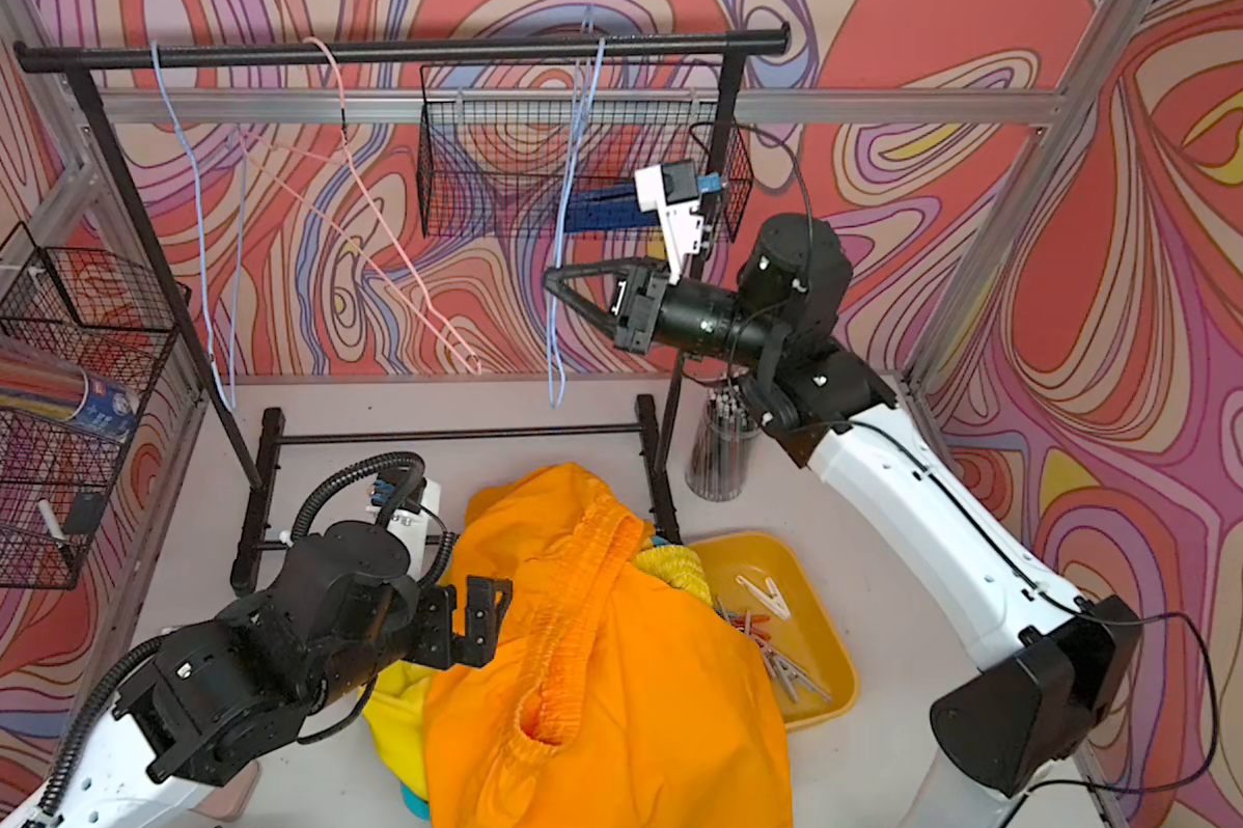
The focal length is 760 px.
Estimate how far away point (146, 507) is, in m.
1.13
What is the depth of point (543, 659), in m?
0.72
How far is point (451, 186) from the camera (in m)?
1.02
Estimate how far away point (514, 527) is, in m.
0.85
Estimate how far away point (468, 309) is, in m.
1.16
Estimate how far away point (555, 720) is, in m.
0.72
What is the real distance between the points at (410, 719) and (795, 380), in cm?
48.9
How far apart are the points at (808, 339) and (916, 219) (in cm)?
63.9
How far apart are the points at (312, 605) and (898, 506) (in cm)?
38.1
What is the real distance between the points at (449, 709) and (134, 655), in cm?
34.5
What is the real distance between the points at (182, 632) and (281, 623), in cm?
6.0
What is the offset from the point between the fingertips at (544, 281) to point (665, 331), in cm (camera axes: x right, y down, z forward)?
9.6, 4.7, -3.3
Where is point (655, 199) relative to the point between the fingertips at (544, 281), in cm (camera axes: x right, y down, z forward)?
8.4, -5.1, -5.5
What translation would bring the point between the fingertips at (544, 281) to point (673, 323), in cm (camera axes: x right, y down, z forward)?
10.1, 4.1, -3.8
